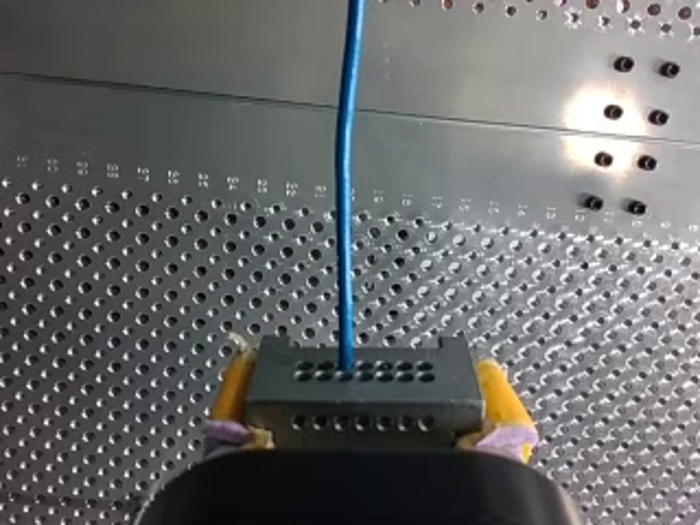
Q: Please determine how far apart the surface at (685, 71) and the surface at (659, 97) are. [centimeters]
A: 2.2
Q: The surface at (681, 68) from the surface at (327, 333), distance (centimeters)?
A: 29.4
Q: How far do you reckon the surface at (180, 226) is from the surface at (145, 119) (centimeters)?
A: 7.4
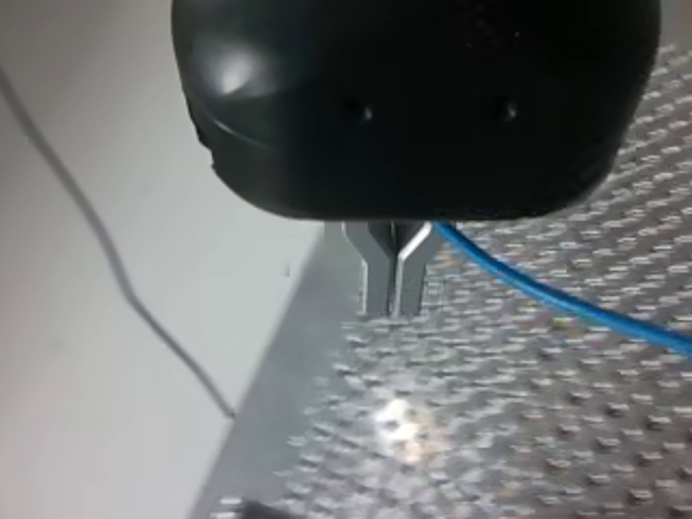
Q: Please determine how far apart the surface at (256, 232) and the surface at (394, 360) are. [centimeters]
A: 15.7
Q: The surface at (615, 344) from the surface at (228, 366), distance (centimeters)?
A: 24.4
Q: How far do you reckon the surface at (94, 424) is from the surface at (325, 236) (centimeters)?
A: 22.5
